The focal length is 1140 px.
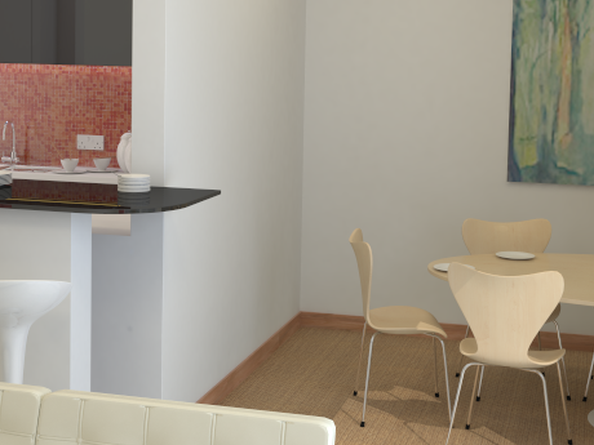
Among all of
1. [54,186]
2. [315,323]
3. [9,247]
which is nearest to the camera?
[9,247]

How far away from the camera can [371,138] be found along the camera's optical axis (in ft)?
24.0

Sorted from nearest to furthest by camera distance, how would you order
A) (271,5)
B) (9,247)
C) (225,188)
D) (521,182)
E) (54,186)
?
(9,247) → (54,186) → (225,188) → (271,5) → (521,182)

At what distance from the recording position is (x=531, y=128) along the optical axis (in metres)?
7.04

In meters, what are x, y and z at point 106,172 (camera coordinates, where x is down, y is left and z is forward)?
(-0.34, 1.26, 7.56)

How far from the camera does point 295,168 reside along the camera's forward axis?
23.8 ft

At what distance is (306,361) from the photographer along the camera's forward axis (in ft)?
22.3

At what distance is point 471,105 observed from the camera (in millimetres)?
7129

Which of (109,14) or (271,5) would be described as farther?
(109,14)

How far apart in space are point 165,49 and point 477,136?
277 centimetres

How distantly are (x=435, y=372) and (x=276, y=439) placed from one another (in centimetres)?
336

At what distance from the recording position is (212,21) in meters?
5.55

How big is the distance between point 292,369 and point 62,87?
2.66 meters

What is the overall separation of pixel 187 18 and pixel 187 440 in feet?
8.94

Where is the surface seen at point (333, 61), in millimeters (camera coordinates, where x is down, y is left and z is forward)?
(-1040, -237, 7310)

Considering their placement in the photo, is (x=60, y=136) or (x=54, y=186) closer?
(x=54, y=186)

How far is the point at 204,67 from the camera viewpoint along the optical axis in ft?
18.0

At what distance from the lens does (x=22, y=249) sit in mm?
4584

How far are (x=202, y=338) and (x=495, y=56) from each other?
2693mm

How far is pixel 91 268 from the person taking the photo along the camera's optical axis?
15.5 ft

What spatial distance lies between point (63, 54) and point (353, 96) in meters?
1.91

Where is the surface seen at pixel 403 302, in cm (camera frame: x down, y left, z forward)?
(51, -68, 743)
